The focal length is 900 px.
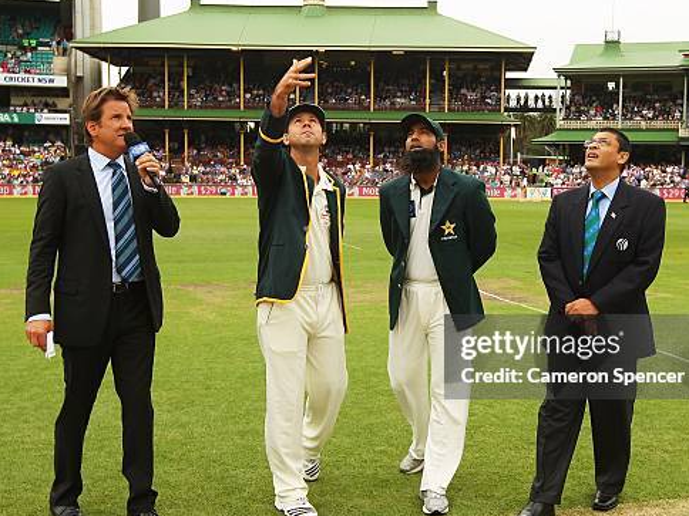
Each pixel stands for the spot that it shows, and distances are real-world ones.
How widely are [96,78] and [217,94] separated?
51.1 ft

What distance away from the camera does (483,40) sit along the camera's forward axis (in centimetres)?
5899

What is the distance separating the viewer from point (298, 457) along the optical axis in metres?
5.07

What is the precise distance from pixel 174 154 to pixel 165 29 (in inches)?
333

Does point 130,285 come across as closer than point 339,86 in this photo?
Yes

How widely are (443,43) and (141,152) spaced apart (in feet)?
184

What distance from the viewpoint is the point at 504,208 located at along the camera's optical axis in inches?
1573

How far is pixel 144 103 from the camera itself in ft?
197

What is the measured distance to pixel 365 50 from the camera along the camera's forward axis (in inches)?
2273

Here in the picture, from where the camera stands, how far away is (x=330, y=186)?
17.4 feet

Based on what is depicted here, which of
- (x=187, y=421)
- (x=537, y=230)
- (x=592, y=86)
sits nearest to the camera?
(x=187, y=421)

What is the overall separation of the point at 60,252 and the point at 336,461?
90.4 inches

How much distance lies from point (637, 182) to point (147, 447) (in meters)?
56.4

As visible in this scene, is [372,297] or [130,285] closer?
[130,285]

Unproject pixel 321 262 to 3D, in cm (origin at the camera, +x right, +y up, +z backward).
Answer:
(-14, -2, -518)

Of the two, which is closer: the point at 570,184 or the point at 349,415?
the point at 349,415

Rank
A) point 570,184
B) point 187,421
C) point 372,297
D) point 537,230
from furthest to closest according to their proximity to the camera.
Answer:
1. point 570,184
2. point 537,230
3. point 372,297
4. point 187,421

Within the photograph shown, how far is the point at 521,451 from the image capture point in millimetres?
6142

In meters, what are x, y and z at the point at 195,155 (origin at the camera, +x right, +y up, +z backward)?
(-9.78, 6.75, -59.26)

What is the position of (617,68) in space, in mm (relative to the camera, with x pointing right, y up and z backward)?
(19365, 13450, -63222)

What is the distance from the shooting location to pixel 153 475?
506 centimetres

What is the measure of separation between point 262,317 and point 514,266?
13.0 meters

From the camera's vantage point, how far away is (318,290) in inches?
204
